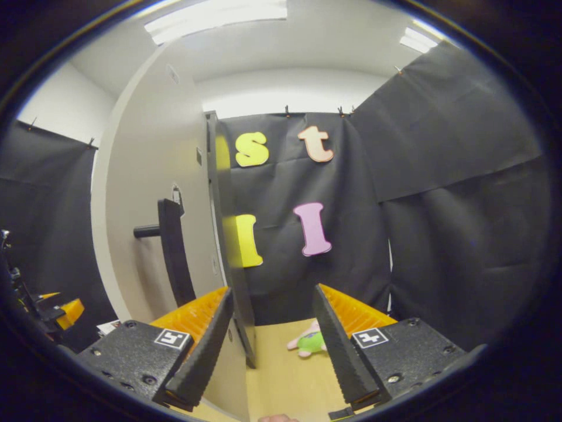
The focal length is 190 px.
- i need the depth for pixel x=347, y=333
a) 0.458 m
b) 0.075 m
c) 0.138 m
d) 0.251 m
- b
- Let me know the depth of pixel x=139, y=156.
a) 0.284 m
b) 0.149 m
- b
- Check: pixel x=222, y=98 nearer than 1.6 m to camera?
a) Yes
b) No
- a
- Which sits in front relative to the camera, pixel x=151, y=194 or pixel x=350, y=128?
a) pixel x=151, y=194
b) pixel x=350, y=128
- a
